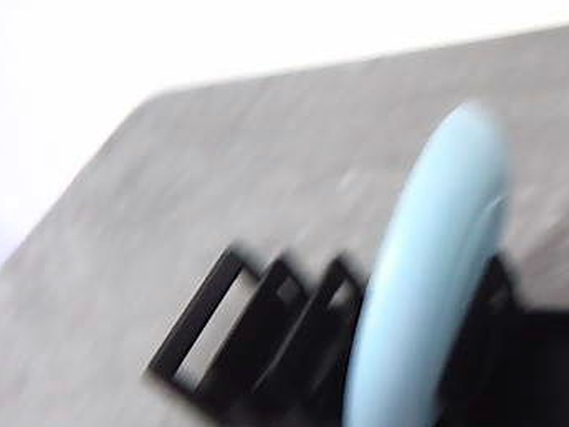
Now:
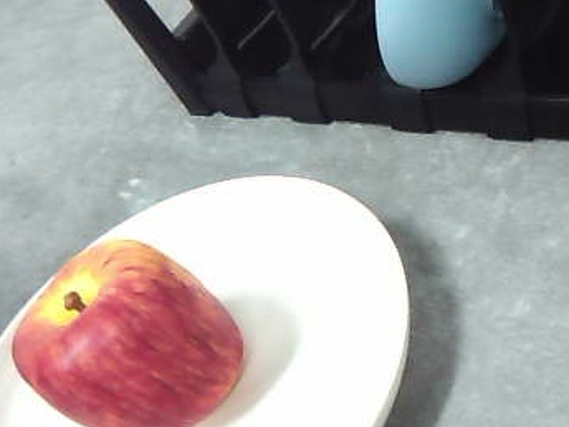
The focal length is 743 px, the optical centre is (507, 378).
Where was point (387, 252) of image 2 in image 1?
out of view
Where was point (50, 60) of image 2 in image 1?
[99, 374]
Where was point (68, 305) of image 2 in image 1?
out of view
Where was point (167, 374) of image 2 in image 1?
out of view
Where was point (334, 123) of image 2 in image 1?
out of view
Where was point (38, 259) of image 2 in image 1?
out of view
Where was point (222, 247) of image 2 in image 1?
out of view
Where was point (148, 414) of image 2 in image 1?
out of view
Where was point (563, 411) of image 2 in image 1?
out of view
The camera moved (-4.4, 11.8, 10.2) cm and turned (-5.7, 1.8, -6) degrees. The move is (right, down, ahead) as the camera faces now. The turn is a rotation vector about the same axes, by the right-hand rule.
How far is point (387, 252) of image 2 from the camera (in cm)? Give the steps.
In image 1: out of view, so can't triangulate
Depth by eye ≈ 30.2 cm
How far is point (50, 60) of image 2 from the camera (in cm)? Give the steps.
In image 1: (99, 374)
Lens distortion: small
Without the rotation = (99, 374) rotated by (5.7, -1.8, 6) degrees = (71, 254)
Shift in y = 254 − 60 = 194 px
Pixels from centre = 254 − 378 = -124 px
Depth = (focal length × move down − pixels from centre × move ahead) / shift = (743 × 11.8 − (-124) × 10.2) / 194 = (8767.4 − (-1264.8)) / 194 = 10032.2 / 194 = 51.7 cm
